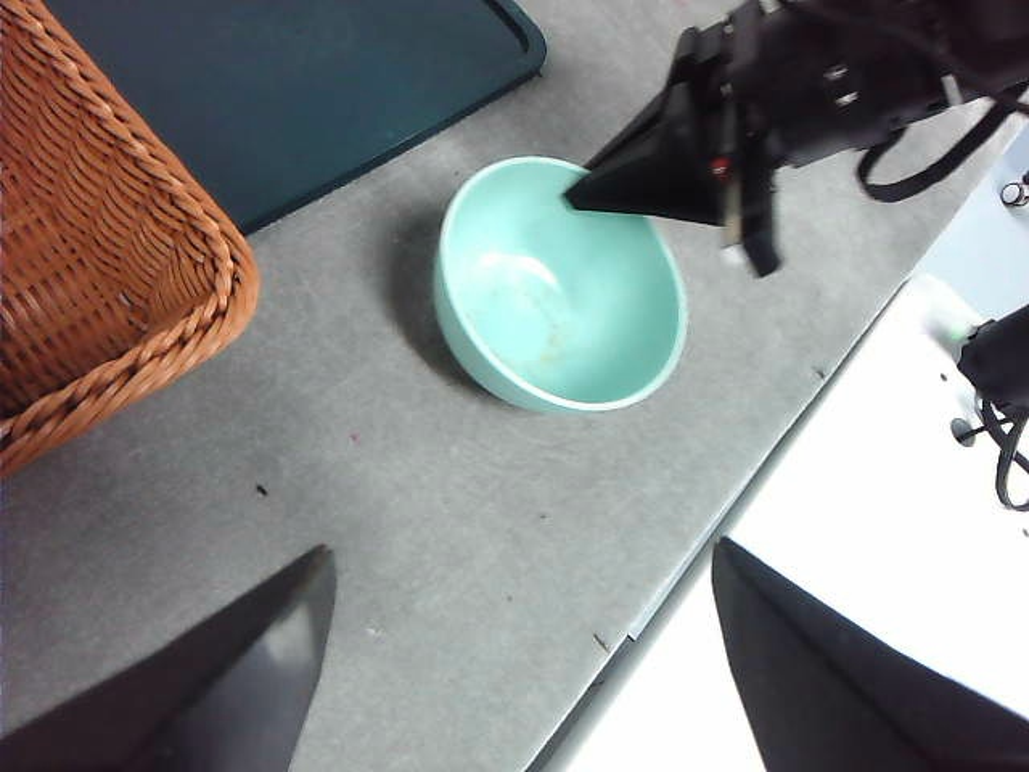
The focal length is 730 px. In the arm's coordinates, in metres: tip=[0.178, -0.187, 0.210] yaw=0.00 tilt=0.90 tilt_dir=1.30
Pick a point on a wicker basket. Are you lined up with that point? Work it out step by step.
Wicker basket: pixel (131, 277)
Spot straight below the gripper: (374, 687)
Error right in the picture ≈ -0.115 m
Error up in the picture ≈ 0.147 m
Picture right, in the arm's axes = (cos(yaw), sin(yaw)) = (cos(0.00), sin(0.00)) = (1.000, 0.000)
Picture up, in the arm's axes = (-sin(yaw), cos(yaw)) = (0.000, 1.000)
Move = error right × picture right + error up × picture up = -0.115 × (1.000, 0.000) + 0.147 × (0.000, 1.000) = (-0.115, 0.147) m
Target = tip + move = (0.178, -0.187) + (-0.115, 0.147) = (0.063, -0.040) m
Distance to move = √((-0.115)² + 0.147²) = 0.187 m
Lined up (within 0.02 m)? 0.187 ≥ 0.02, so no
